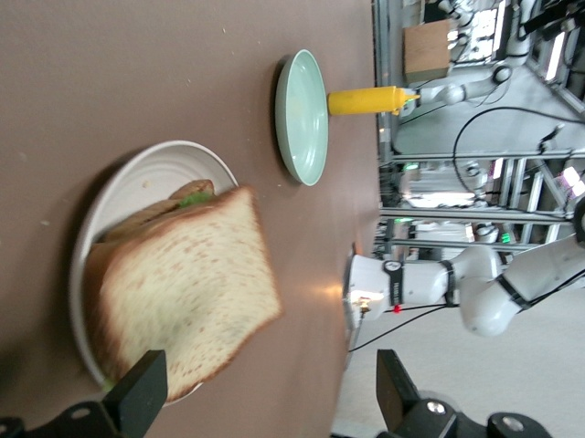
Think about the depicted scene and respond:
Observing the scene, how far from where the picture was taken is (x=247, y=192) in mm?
293

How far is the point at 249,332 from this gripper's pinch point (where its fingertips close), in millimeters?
113

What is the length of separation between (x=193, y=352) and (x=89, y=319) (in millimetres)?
66

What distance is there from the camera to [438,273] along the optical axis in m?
0.908

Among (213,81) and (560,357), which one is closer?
(213,81)

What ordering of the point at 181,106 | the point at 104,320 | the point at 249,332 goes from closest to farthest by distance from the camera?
1. the point at 104,320
2. the point at 249,332
3. the point at 181,106

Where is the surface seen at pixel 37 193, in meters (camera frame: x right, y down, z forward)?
(-0.142, -0.016, 0.194)

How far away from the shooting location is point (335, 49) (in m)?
0.801

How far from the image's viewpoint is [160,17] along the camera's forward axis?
27.8 centimetres

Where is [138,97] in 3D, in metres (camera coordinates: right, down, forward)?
(-0.116, -0.093, 0.260)

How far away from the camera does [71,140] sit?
211 millimetres

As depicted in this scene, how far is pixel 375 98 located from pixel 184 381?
0.607m

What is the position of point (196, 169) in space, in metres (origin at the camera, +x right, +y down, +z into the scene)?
(-0.087, -0.048, 0.314)

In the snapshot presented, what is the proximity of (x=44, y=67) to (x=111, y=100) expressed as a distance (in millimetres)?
45

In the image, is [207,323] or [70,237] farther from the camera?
[207,323]

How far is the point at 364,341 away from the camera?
44.67 inches

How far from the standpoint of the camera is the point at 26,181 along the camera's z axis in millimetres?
187

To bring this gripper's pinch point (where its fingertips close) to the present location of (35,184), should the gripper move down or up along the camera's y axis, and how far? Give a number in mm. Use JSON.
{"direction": "up", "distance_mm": 83}

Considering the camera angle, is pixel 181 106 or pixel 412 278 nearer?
pixel 181 106

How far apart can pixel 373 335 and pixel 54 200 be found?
1105 millimetres

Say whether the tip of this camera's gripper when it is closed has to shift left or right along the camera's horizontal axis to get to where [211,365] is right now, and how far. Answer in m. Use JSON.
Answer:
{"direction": "left", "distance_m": 0.047}

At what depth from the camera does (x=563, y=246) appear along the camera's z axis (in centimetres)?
72.7

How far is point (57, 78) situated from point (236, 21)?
0.241 meters

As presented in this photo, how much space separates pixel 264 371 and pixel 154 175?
1.062 ft

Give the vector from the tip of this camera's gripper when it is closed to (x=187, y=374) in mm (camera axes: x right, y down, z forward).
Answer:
(-58, 34, 60)

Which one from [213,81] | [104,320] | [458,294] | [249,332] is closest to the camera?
[104,320]

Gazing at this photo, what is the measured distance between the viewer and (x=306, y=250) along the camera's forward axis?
2.094ft
